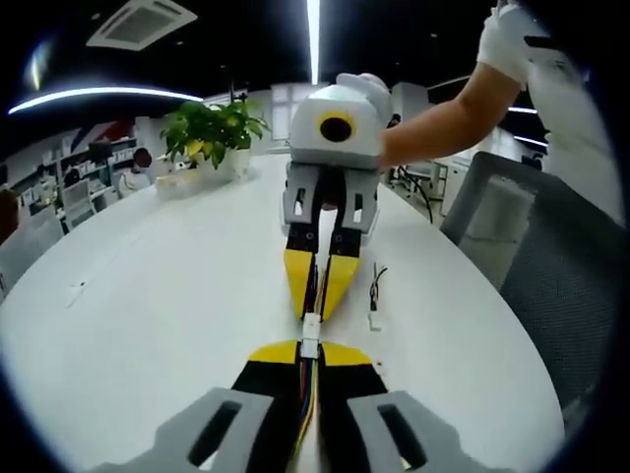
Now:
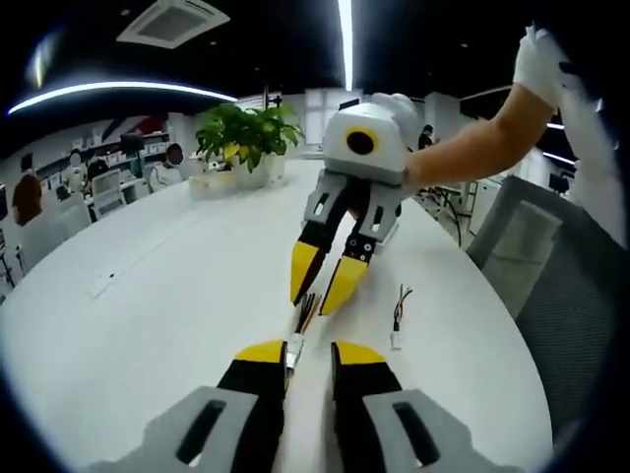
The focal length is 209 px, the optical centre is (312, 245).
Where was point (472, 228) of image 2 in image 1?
[444, 211]
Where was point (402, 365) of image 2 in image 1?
[383, 347]
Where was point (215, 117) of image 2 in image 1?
[179, 116]
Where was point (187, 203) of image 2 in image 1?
[155, 204]
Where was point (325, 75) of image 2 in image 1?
[291, 70]
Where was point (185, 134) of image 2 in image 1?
[152, 138]
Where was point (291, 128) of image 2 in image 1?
[256, 121]
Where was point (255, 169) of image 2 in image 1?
[220, 165]
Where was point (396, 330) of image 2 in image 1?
[373, 310]
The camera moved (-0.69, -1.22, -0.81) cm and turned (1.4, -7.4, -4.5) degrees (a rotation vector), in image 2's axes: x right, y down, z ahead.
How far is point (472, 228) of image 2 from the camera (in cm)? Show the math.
In image 1: (444, 211)
Lens distortion: too large to triangulate
Depth ~ 224.4 cm
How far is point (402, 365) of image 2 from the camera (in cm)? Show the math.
In image 1: (383, 347)
Lens distortion: too large to triangulate
Depth ~ 13.7 cm
